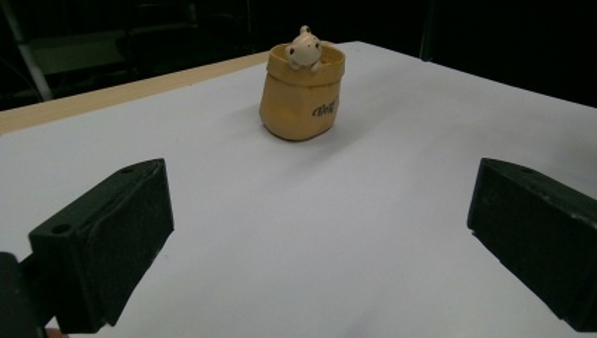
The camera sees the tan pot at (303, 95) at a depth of 28 cm.
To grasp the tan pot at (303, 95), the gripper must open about 7 cm.
